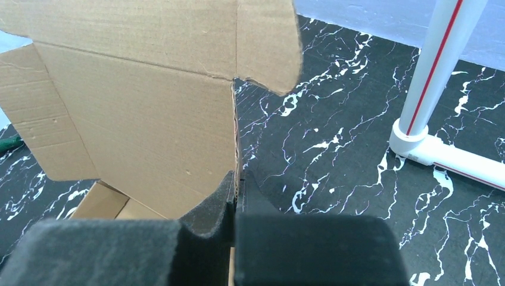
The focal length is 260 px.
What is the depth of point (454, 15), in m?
0.157
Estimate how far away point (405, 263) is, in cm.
26.2
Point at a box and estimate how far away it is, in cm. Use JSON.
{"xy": [118, 100], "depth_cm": 21.2}
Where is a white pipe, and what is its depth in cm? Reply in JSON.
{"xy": [457, 13], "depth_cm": 15.5}
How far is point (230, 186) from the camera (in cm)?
11.4
